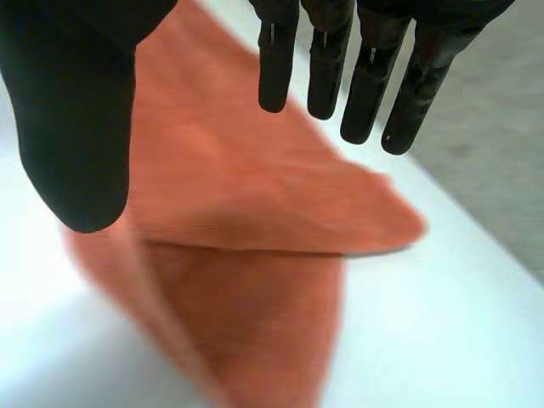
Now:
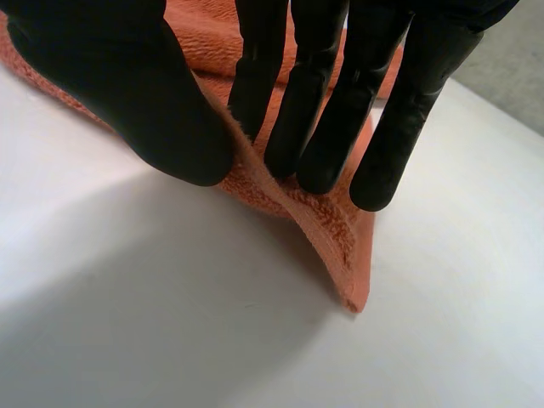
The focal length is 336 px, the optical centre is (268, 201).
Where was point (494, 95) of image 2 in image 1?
[468, 202]
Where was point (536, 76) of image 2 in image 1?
[503, 196]
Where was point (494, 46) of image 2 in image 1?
[472, 162]
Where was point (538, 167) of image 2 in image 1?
[490, 283]
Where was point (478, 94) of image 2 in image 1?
[455, 199]
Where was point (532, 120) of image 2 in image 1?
[497, 231]
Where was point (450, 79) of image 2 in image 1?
[432, 182]
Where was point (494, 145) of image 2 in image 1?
[455, 258]
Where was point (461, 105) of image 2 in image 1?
[435, 213]
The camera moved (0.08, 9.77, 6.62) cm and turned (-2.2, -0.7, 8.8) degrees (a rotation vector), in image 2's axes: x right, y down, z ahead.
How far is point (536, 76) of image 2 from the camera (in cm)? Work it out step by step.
Same point in image 1: (503, 196)
Lens distortion: small
Corrected for the turn = (503, 196) rotated by (2.2, 0.7, -8.8) degrees = (505, 146)
Parallax in y = 146 − 76 = 70 px
Pixels from centre = 146 − 201 = -55 px
Depth = (focal length × move down − pixels from centre × move ahead) ÷ parallax = (336 × 9.77 − (-55) × 6.62) ÷ 70 = (3282.72 − (-364.1)) ÷ 70 = 3646.82 ÷ 70 = 52.1 cm
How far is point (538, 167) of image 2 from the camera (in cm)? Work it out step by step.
Same point in image 1: (490, 283)
Lens distortion: small
Corrected for the turn = (490, 283) rotated by (2.2, 0.7, -8.8) degrees = (503, 235)
Parallax in y = 235 − 167 = 68 px
Pixels from centre = 235 − 201 = 34 px
Depth = (focal length × move down − pixels from centre × move ahead) ÷ parallax = (336 × 9.77 − 34 × 6.62) ÷ 68 = (3282.72 − 225.08) ÷ 68 = 3057.64 ÷ 68 = 45.0 cm
